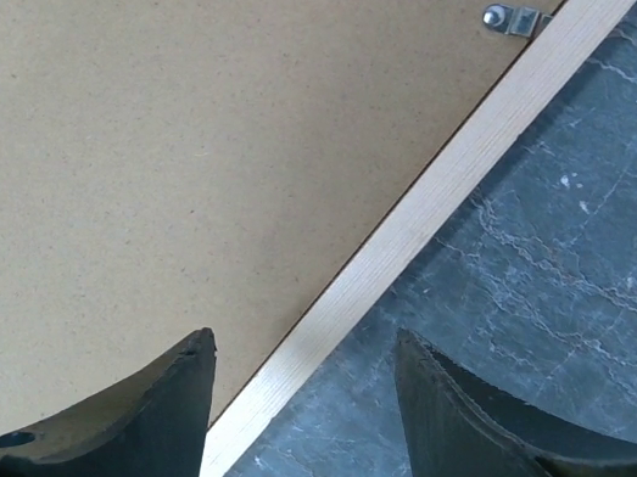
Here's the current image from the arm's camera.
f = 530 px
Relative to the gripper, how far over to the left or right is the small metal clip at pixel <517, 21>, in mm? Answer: The sideways correction needed to align the end effector with the small metal clip at pixel <517, 21> is 67 mm right.
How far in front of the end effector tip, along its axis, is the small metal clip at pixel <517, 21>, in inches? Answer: The approach depth from the fingertips to the small metal clip at pixel <517, 21> is about 3.4 in.
